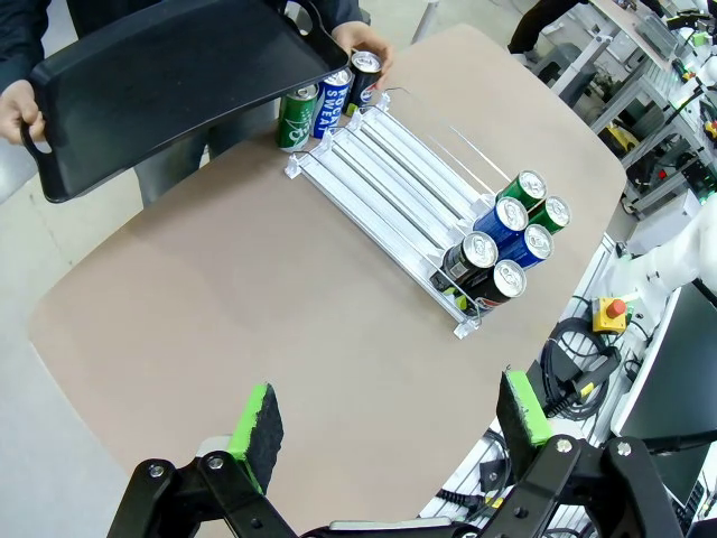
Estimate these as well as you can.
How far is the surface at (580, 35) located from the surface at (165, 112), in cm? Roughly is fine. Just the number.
373
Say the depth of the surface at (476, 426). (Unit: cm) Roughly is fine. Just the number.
56
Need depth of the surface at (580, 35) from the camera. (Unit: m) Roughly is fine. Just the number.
2.76
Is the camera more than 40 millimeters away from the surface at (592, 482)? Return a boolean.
True
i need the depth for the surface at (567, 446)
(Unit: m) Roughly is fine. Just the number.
0.09
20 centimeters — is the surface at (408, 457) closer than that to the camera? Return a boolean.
False
